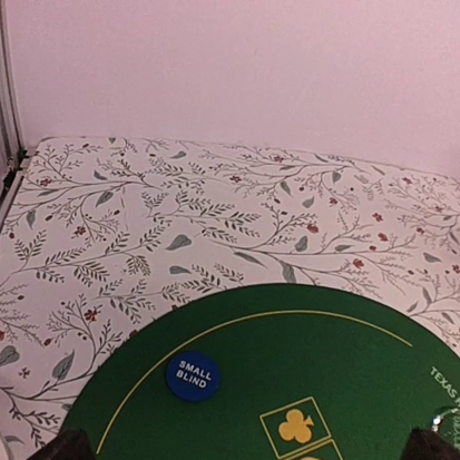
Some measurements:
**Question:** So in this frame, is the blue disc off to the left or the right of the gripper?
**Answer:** left

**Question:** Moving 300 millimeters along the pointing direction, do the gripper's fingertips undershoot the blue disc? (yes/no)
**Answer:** No

